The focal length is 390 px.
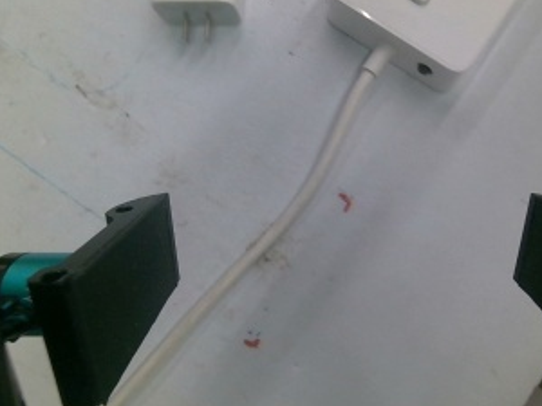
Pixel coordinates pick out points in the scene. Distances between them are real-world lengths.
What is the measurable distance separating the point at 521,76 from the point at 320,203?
13.7 cm

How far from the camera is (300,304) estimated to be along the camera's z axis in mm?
223

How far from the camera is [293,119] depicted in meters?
0.230

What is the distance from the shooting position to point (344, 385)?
8.55 inches

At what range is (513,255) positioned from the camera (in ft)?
0.680

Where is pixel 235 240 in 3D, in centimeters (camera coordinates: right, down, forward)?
(-2.0, 2.2, 23.1)

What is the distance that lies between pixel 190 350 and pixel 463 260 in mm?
165

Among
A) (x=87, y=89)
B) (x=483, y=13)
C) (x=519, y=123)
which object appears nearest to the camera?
(x=483, y=13)

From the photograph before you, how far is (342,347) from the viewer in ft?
0.717

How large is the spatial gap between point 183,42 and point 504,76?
190mm

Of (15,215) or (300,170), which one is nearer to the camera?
(300,170)

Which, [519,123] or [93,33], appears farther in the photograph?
[93,33]

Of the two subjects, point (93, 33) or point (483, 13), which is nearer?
point (483, 13)

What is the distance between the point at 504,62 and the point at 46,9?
0.278 m

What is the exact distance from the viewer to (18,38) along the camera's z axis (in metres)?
0.258

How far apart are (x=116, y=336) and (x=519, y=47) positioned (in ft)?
0.813

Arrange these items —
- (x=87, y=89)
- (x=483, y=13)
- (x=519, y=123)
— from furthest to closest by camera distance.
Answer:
(x=87, y=89) > (x=519, y=123) > (x=483, y=13)

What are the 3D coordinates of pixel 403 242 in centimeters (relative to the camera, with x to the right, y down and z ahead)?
(7.6, 2.3, 21.6)

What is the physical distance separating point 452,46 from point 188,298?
0.199 m

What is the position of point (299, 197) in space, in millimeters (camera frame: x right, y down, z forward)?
(17, -3, 226)

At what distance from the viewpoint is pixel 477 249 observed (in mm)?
210

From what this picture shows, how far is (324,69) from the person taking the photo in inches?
9.01

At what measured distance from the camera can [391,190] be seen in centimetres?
21.9
